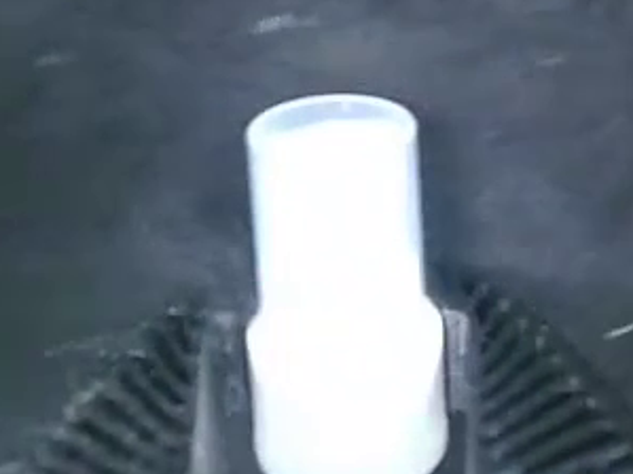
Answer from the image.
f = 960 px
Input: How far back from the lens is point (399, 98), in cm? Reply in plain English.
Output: Measured from the camera, point (399, 98) is 11.1cm away.
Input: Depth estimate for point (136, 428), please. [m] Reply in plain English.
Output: Point (136, 428) has a depth from the camera of 0.100m.
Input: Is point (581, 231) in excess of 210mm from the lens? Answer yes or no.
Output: no
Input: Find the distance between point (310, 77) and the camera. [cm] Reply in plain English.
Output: In this image, the depth of point (310, 77) is roughly 11.0cm.
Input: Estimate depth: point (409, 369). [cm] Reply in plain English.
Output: Point (409, 369) sits 10.9cm from the camera.
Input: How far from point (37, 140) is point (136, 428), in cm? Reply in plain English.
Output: The distance from point (136, 428) to point (37, 140) is 3.9cm.
